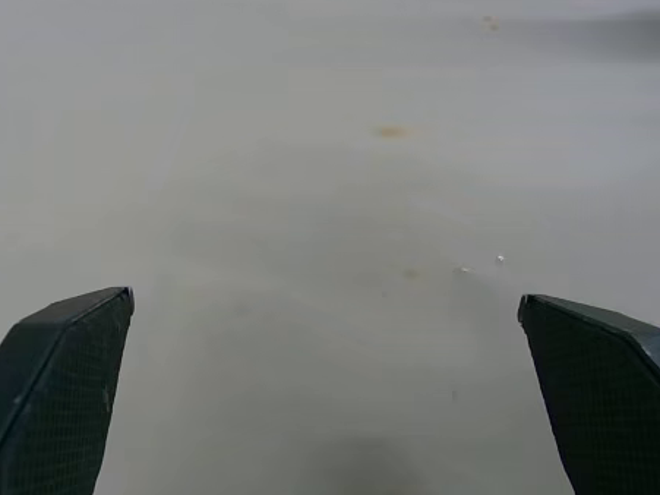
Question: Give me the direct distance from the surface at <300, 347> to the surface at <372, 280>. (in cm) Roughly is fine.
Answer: 3 centimeters

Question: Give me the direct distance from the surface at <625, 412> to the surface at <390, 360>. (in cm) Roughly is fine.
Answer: 7 centimeters

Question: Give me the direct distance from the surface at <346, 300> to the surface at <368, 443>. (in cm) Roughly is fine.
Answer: 4 centimeters

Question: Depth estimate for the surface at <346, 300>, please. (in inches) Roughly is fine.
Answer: 6 inches

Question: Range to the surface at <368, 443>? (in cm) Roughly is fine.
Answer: 12 centimeters

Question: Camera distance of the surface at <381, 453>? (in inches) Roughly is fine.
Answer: 5 inches

